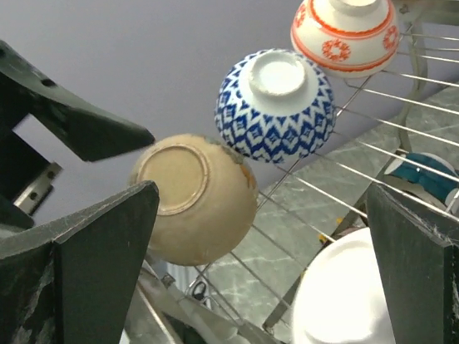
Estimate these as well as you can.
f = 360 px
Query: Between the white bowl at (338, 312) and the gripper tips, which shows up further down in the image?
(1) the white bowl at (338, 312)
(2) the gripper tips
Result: 1
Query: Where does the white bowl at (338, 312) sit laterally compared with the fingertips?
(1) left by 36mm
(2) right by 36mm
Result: 2
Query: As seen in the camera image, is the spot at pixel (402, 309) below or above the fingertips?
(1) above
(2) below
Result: 2
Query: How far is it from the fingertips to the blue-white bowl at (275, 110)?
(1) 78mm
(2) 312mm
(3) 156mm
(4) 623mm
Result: 3
